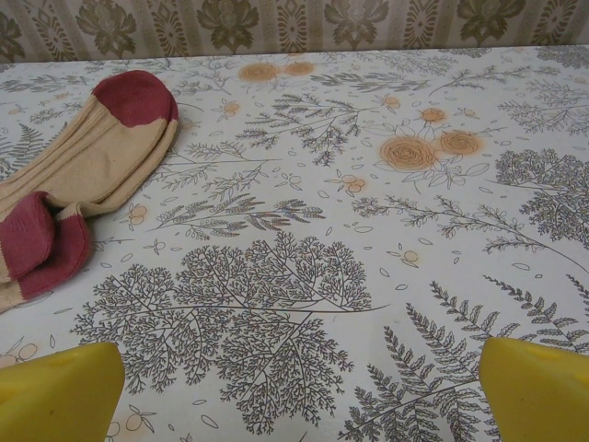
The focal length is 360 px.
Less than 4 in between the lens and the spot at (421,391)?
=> no
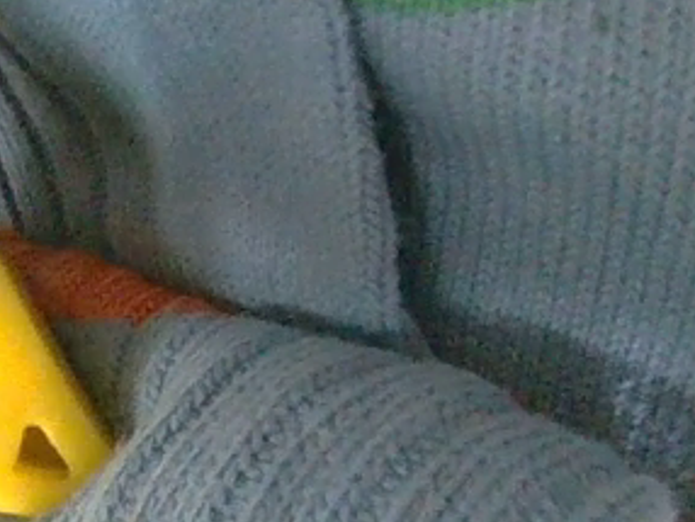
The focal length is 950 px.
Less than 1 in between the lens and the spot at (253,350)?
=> no
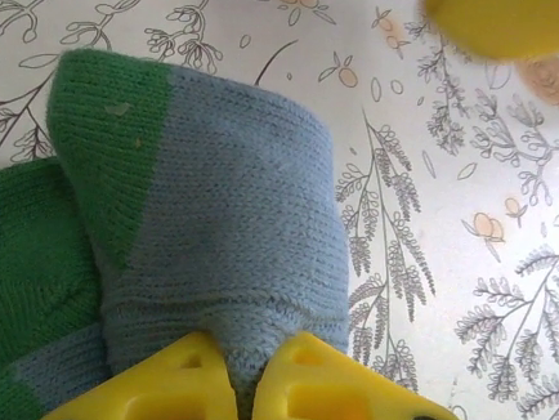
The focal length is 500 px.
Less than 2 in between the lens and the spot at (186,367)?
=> no
